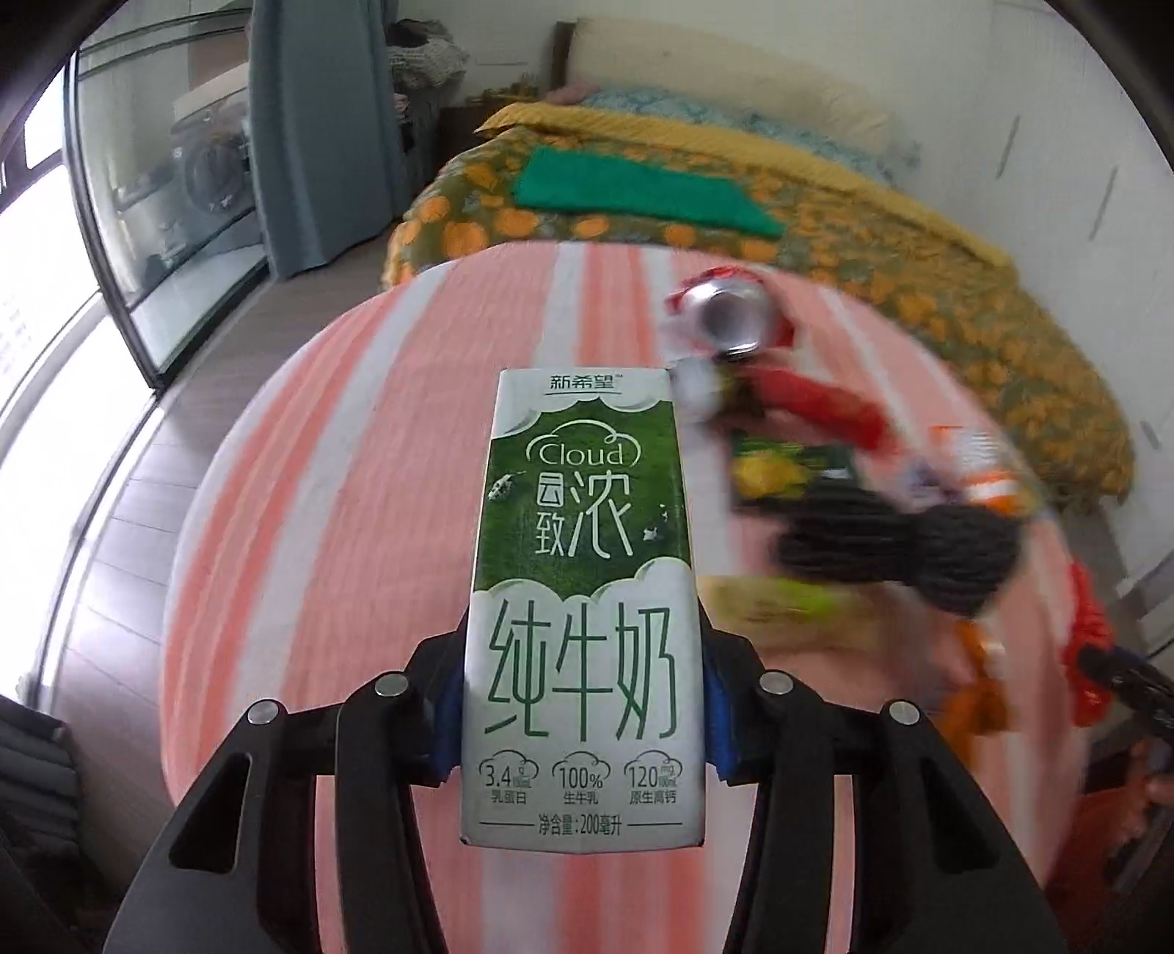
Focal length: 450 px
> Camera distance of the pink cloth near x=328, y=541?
Roughly 18.3 cm from the viewpoint.
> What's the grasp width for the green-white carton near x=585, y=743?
4.9 cm
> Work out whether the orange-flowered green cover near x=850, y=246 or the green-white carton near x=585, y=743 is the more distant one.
The orange-flowered green cover is the farther one.
